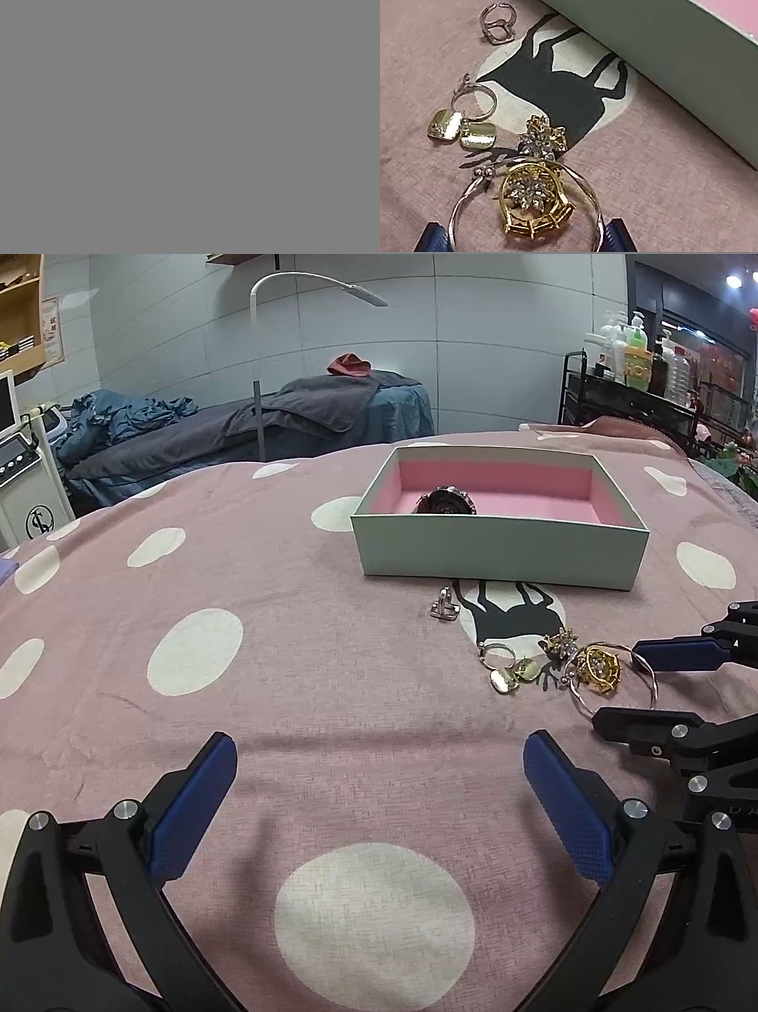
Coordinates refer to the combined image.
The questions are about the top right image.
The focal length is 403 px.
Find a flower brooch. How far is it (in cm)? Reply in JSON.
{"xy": [545, 140], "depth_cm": 14.8}
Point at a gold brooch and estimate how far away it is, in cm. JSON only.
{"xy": [535, 203], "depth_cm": 13.0}
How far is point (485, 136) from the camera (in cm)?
15.7
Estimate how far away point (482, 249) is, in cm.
12.6
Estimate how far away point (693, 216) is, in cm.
13.1
